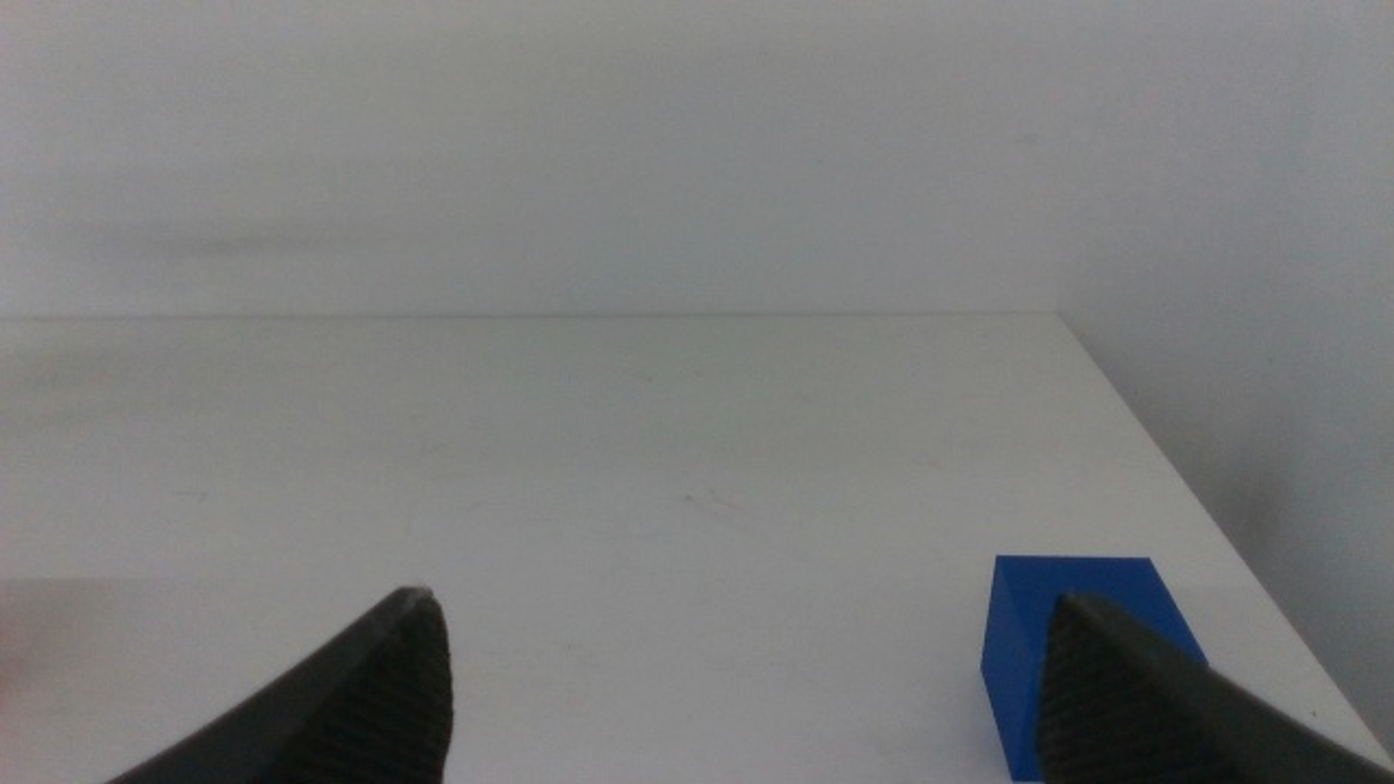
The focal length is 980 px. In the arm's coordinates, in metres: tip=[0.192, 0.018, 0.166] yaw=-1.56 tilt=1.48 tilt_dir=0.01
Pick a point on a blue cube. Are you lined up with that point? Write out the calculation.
Blue cube: at (1033, 578)
Going straight down, the gripper lands: below the image
Gap right in the image ≈ 0.102 m
Gap up in the image ≈ 0.165 m
Image right, in the arm's axes = (cos(yaw), sin(yaw)) = (cos(-1.56), sin(-1.56)) = (0.011, -1.000)
Image up, in the arm's axes = (-sin(yaw), cos(yaw)) = (1.000, 0.011)
Move = gap right × image right + gap up × image up = 0.102 × (0.011, -1.000) + 0.165 × (1.000, 0.011) = (0.166, -0.100) m
Target = tip + move = (0.192, 0.018) + (0.166, -0.100) = (0.358, -0.082) m
Distance to move = √(0.166² + (-0.100)²) = 0.194 m
Lined up (within 0.02 m)? 0.194 ≥ 0.02, so no
